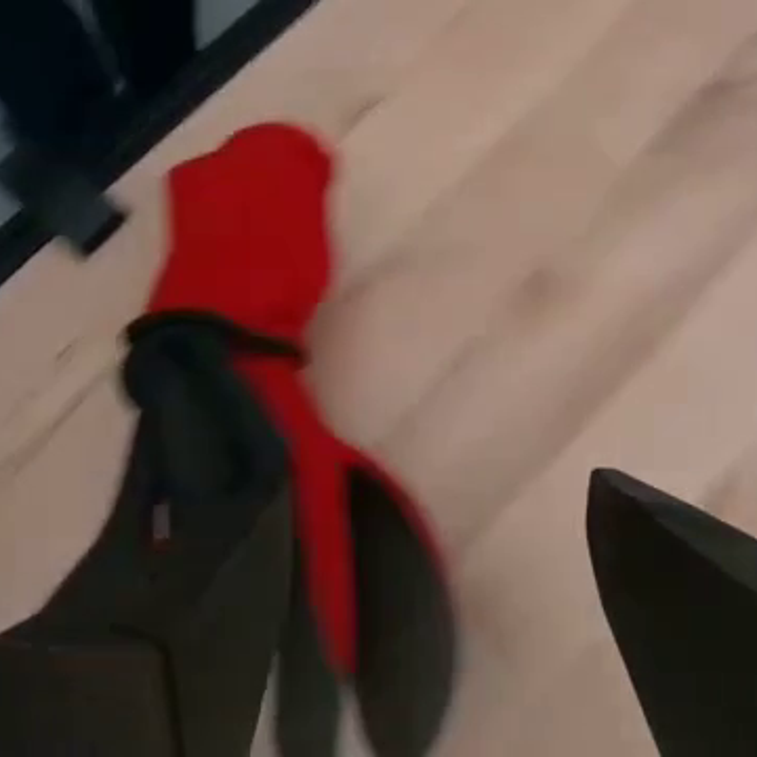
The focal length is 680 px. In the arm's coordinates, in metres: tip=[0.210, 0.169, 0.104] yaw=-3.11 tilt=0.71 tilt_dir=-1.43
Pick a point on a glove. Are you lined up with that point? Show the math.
Glove: at (261, 400)
Where the gripper would land if lowered straight down: (444, 553)
Offset right in the image ≈ -0.047 m
Offset up in the image ≈ 0.035 m
Image right, in the arm's axes = (cos(yaw), sin(yaw)) = (cos(-3.11), sin(-3.11)) = (-1.000, -0.032)
Image up, in the arm's axes = (-sin(yaw), cos(yaw)) = (0.032, -1.000)
Move = offset right × image right + offset up × image up = -0.047 × (-1.000, -0.032) + 0.035 × (0.032, -1.000) = (0.048, -0.033) m
Target = tip + move = (0.210, 0.169) + (0.048, -0.033) = (0.258, 0.136) m
Distance to move = √(0.048² + (-0.033)²) = 0.058 m
Lined up (within 0.02 m)? 0.058 ≥ 0.02, so no
